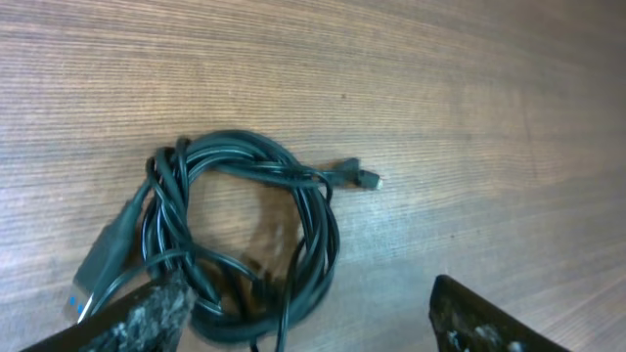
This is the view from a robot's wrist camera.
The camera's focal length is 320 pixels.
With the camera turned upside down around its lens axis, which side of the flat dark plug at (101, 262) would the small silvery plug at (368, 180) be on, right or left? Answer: left
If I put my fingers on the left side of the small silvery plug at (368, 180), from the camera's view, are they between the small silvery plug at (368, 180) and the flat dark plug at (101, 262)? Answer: yes
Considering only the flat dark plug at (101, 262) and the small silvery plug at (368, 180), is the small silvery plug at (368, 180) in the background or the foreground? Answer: the background
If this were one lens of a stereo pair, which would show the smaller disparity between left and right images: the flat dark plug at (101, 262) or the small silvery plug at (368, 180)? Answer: the small silvery plug
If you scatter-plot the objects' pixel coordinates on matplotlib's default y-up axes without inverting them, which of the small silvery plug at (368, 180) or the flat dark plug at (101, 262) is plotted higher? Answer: the flat dark plug
